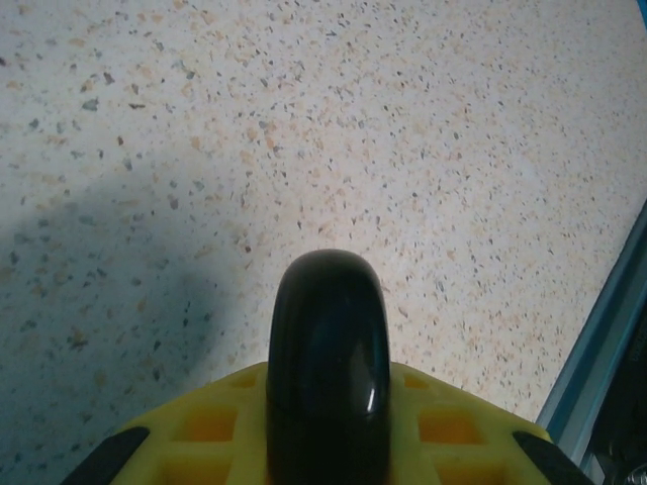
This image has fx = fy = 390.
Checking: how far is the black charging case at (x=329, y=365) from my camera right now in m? 0.06
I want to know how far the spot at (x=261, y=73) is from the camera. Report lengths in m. 0.14
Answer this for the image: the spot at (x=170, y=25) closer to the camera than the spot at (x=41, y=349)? No
